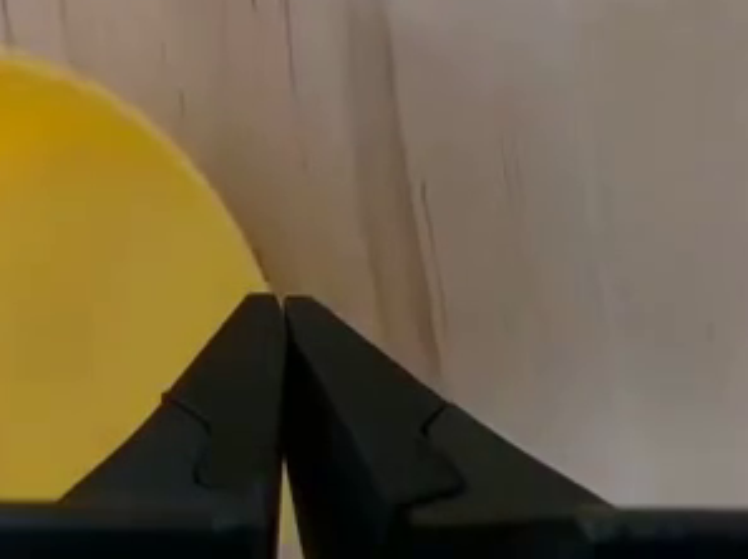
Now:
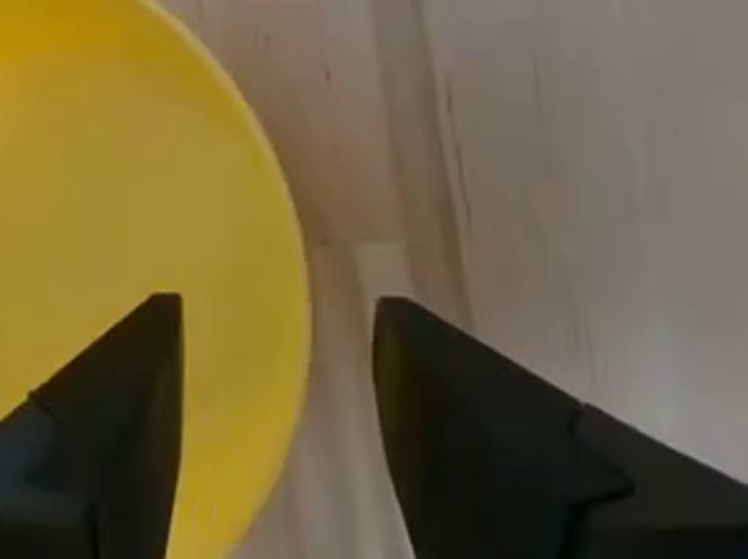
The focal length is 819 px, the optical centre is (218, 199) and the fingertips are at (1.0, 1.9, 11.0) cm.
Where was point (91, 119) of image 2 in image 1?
[75, 210]
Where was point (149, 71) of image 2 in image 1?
[133, 165]
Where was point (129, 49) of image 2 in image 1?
[113, 144]
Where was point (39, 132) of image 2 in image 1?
[23, 222]
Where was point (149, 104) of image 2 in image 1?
[132, 196]
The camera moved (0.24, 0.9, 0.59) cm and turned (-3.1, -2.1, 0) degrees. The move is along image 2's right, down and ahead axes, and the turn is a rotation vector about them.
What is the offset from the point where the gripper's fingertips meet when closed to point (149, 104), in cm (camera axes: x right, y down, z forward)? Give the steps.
Same point in image 1: (132, 196)
Lens distortion: small
Without the rotation = (132, 196) rotated by (3.1, 2.1, 0) degrees = (162, 152)
Parallax in y = 152 − 104 = 48 px
Pixels from centre = 152 − 199 = -47 px
Depth = (focal length × move down − pixels from centre × move ahead) / parallax = (819 × 0.9 − (-47) × 0.59) / 48 = (737.1 − (-27.73)) / 48 = 764.83 / 48 = 15.9 cm
Right of the camera = (x − centre x) × depth / focal length = (149 − 218) × 15.9 / 819 = -1.3 cm
Down from the camera = (y − centre y) × depth / focal length = (104 − 199) × 15.9 / 819 = -1.8 cm
From the fingertips = (right, down, depth) − fingertips = (-1.3, -1.8, 15.9) − (1.0, 1.9, 11.0) = (-2.3, -3.7, 4.9) cm
Would the fingertips close on that exact spot? no
